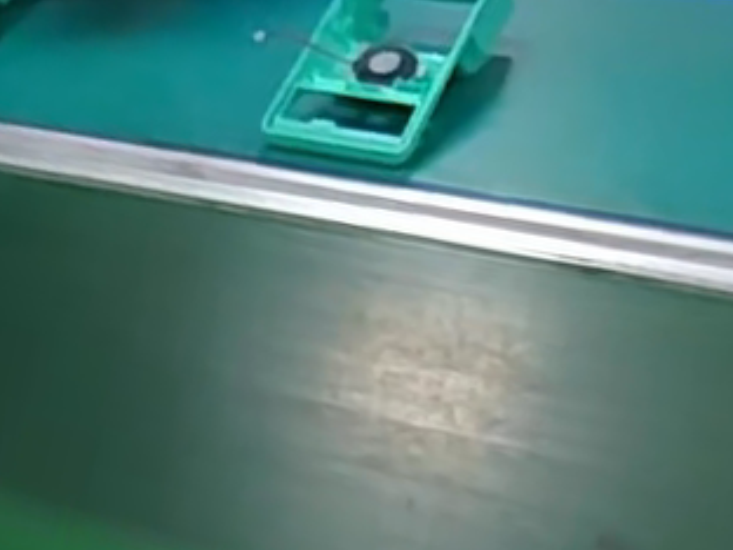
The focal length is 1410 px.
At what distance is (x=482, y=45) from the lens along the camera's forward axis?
0.79 meters

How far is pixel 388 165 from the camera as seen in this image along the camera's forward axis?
71.2 centimetres

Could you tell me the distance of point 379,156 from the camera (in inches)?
28.11

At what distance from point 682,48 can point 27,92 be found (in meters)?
0.48

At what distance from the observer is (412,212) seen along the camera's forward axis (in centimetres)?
68.7

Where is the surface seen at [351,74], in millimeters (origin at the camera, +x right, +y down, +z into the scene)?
(-9, -108, 769)

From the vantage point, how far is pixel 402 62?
77.1cm

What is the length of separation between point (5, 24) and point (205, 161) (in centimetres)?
29.3

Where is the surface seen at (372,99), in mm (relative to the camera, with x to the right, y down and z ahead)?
(2, -93, 759)

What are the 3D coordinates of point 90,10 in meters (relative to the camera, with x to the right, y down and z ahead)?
(-0.192, -0.185, 0.971)

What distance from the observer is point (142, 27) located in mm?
995

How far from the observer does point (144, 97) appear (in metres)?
1.01

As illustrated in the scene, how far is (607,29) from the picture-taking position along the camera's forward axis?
1.11 metres

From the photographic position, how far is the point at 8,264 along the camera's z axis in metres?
1.73
